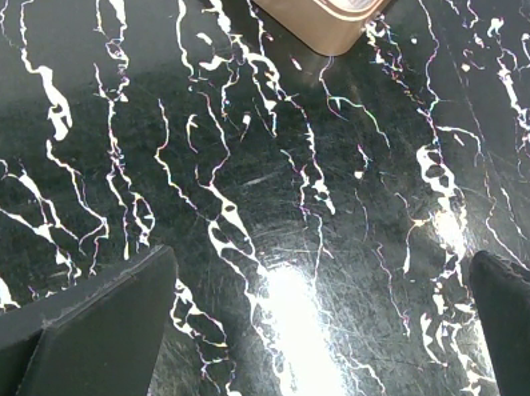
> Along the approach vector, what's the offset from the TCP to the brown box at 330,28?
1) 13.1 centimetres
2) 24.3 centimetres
2)
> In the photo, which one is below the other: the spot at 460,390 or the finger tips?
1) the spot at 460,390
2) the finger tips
1)
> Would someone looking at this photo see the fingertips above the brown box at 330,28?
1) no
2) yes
1)
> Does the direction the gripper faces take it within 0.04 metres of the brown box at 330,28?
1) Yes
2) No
2)
